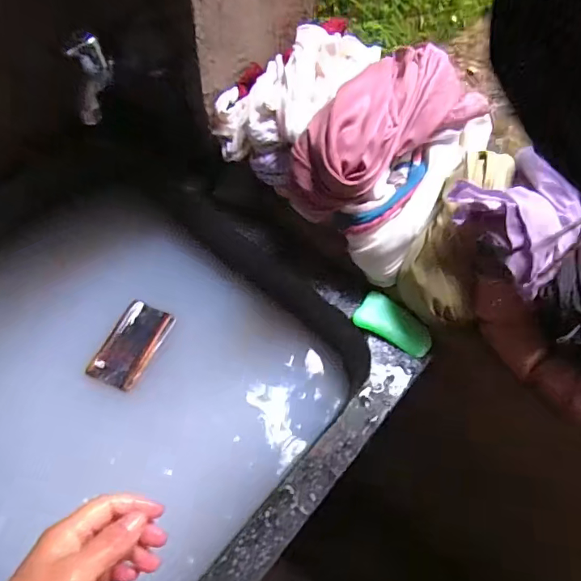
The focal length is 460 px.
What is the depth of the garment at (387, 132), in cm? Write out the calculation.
Endpoints: (285, 193), (460, 74)
Actual size ≈ 22.4 cm
Size in the image = √((460 - 285)² + (193 - 74)²) = 212 px
Distance = focal length · actual size / size in the image = 460 · 22.4 / 212 = 48.6 cm
